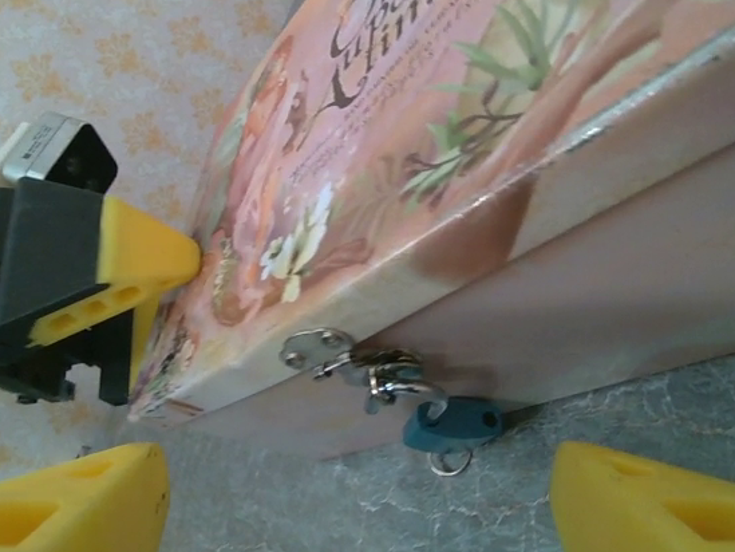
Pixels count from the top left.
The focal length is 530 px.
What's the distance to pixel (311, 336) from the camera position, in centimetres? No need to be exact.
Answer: 12 cm
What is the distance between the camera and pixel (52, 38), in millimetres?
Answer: 594 mm
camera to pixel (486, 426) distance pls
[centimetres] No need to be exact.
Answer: 15 cm
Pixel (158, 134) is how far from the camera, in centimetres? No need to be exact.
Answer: 66 cm
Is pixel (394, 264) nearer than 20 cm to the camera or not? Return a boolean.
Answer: True
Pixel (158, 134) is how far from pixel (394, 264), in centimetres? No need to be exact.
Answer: 66 cm
